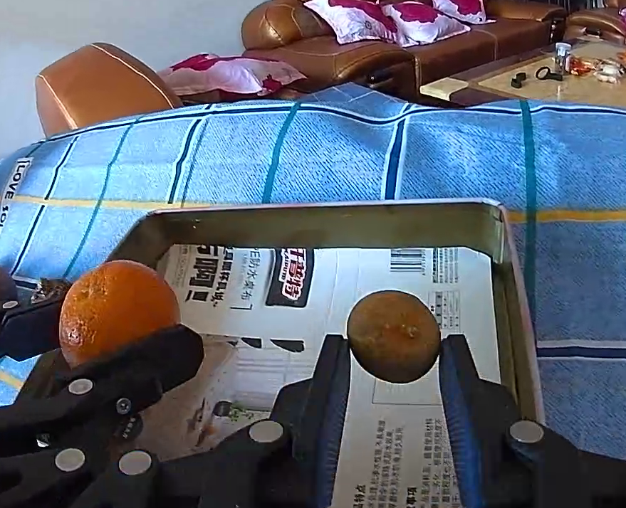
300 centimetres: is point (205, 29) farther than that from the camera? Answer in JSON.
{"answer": false}
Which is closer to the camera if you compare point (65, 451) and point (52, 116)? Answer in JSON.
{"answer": "point (65, 451)"}
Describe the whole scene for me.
Black gripper jaws are around a round brown item above a rectangular tray lined with a printed sheet, and an orange is at the left by another set of black gripper parts. The tray sits on a blue plaid cloth. Behind it are brown leather seats with pink and white cushions and a table with a few small items on it.
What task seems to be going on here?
A gripper seems to be picking up or placing round, fruit-like items at a tray.
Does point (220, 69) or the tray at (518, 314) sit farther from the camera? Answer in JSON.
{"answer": "point (220, 69)"}
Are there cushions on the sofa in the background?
Yes, pink and white ones.
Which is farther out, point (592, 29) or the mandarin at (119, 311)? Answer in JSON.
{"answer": "point (592, 29)"}
